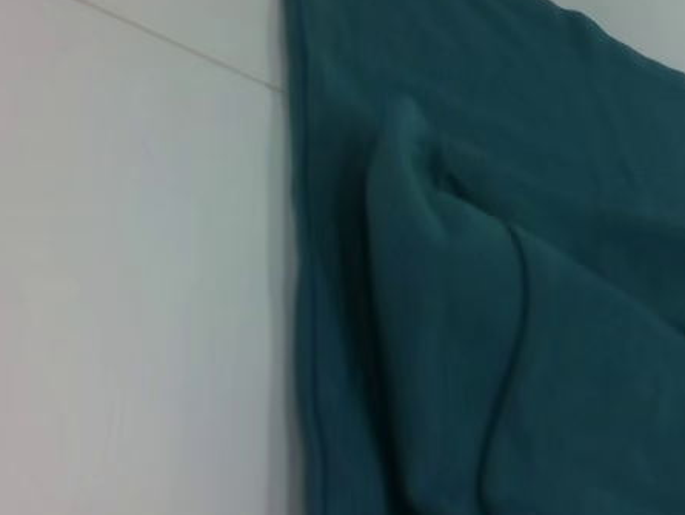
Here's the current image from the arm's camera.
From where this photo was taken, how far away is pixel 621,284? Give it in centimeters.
About 35.4 cm

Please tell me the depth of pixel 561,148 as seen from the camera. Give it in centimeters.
About 40.3 cm

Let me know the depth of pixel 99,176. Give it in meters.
About 0.248 m

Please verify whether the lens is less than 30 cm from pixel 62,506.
Yep

